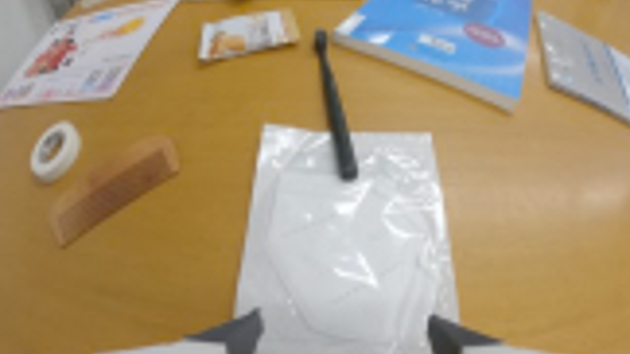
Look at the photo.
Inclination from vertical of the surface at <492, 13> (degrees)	89
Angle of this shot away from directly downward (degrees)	33
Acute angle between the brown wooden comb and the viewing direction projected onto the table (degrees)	57
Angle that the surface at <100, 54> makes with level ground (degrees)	0
